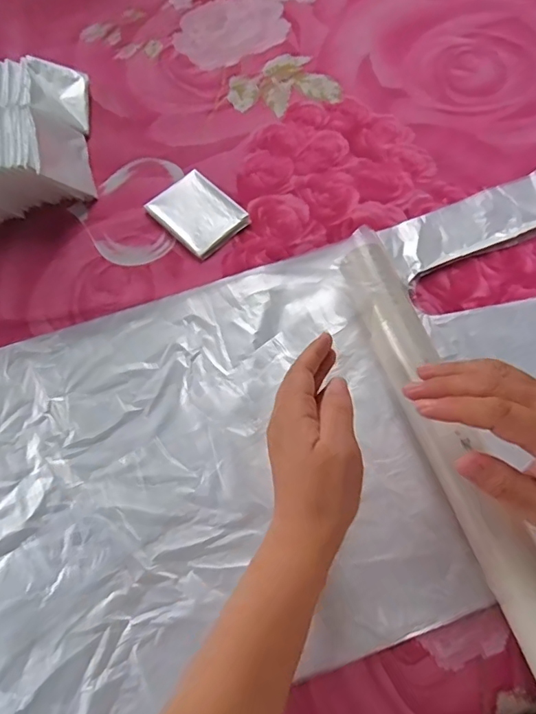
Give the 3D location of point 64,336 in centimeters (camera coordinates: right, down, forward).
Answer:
(-17.7, -1.8, 42.3)

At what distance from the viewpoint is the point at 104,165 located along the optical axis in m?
0.496

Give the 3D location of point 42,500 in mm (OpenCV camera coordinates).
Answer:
(-169, 108, 365)

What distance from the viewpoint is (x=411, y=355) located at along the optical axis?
0.367 m

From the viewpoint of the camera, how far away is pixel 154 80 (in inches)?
21.31

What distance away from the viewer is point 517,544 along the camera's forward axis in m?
0.308

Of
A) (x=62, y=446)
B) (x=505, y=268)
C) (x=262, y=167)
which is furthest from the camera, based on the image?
(x=262, y=167)

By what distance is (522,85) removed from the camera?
513 mm

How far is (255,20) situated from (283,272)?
352 millimetres

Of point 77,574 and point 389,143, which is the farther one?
point 389,143

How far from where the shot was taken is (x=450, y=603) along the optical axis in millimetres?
326

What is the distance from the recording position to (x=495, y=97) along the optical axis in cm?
51.0

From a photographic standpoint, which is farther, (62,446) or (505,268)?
(505,268)

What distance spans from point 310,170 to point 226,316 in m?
0.185

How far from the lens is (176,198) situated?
46.5cm

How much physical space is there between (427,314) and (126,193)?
0.312 m

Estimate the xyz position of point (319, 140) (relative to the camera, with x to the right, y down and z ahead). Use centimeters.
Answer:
(5.3, -22.3, 50.0)

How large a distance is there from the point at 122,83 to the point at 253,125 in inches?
6.46

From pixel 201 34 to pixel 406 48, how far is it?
0.782ft

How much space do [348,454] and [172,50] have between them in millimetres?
526

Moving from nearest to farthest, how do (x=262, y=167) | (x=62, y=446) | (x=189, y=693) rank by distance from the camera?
(x=189, y=693) < (x=62, y=446) < (x=262, y=167)

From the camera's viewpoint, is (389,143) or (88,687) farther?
(389,143)

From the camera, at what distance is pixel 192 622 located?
0.331 meters
